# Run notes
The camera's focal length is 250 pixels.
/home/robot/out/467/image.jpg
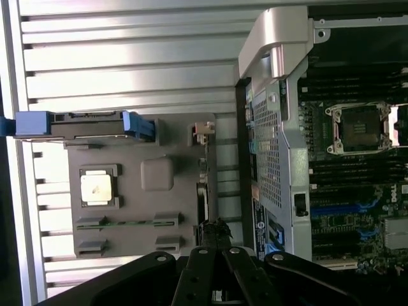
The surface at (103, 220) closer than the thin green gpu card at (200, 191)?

No.

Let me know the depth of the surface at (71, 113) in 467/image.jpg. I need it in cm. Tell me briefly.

Maybe 22.1cm.

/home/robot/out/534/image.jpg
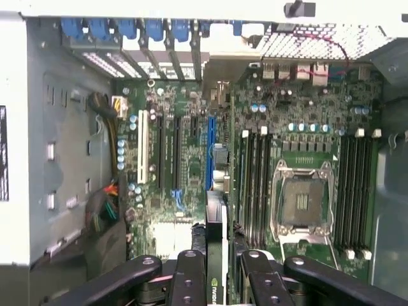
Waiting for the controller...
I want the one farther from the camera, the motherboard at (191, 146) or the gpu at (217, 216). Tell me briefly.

The motherboard is further away.

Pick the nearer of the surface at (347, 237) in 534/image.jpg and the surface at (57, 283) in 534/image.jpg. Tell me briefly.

The surface at (57, 283) in 534/image.jpg.

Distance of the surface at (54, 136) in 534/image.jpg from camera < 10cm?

No.

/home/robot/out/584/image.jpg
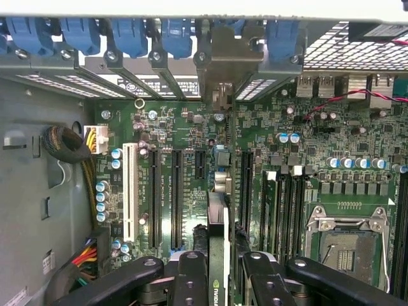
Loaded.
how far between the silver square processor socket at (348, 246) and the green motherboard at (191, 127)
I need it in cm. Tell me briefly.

Around 17.9cm, point to point.

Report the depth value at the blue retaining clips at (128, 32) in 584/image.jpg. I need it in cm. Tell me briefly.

The blue retaining clips at (128, 32) in 584/image.jpg sits about 9.6cm away.

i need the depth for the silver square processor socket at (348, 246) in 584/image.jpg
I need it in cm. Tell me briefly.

22.8cm.

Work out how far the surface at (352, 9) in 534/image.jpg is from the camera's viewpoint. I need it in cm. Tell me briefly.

The camera is 15.1cm from the surface at (352, 9) in 534/image.jpg.

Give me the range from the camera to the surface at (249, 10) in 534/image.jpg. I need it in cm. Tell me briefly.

The surface at (249, 10) in 534/image.jpg sits about 15.2cm away.

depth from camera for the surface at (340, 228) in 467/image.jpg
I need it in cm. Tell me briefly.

Around 37.0cm.

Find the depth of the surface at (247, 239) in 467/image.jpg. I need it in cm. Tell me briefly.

Somewhere near 37.0cm.

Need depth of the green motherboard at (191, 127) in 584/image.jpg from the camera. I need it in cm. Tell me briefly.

Maybe 22.1cm.

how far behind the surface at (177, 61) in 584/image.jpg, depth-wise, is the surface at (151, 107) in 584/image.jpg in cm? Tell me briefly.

11.0cm.

